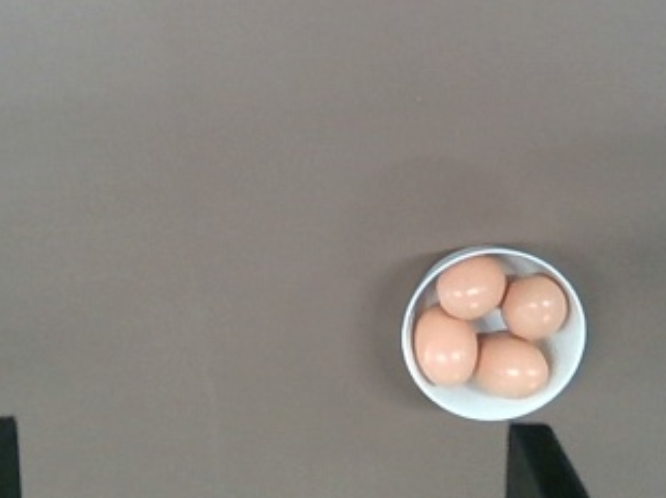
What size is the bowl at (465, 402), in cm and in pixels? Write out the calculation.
Physical size ≈ 11.9 cm
Edge pixels: (402, 333), (585, 333)
Size in pixels = 585 − 402 = 183 px
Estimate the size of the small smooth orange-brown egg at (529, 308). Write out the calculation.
Physical size ≈ 4.3 cm
Edge pixels: (505, 321), (564, 291)
Size in pixels = √((564 − 505)² + (321 − 291)²) = 66 px
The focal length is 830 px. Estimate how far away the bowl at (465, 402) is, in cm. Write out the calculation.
Depth = focal length × physical size ÷ size in pixels = 830 × 11.9 ÷ 183 = 54.0 cm
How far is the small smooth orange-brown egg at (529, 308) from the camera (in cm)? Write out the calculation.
Depth = focal length × physical size ÷ size in pixels = 830 × 4.3 ÷ 66 = 54.1 cm
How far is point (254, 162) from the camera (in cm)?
56.6
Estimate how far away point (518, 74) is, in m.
0.55
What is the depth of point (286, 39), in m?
0.55
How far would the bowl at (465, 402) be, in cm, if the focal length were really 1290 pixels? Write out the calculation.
Depth = focal length × physical size ÷ size in pixels = 1290 × 11.9 ÷ 183 = 83.9 cm
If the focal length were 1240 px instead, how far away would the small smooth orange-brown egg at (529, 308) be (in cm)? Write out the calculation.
Depth = focal length × physical size ÷ size in pixels = 1240 × 4.3 ÷ 66 = 80.8 cm
